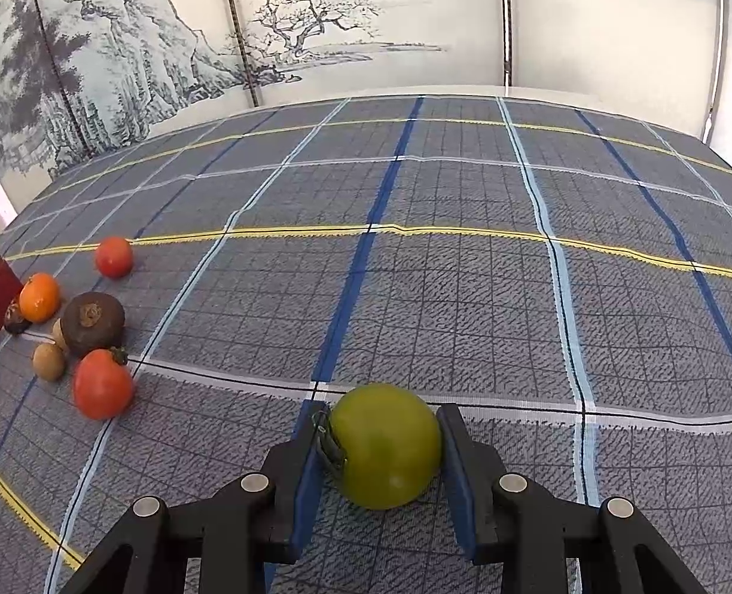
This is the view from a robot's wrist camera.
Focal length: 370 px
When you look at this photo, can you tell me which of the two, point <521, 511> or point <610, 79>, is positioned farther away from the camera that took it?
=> point <610, 79>
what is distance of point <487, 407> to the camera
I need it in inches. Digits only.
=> 4.9
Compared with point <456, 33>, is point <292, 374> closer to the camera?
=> yes
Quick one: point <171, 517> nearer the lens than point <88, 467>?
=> yes
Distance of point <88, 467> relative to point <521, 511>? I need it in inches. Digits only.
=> 7.1
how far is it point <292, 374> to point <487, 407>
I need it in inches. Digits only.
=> 3.1
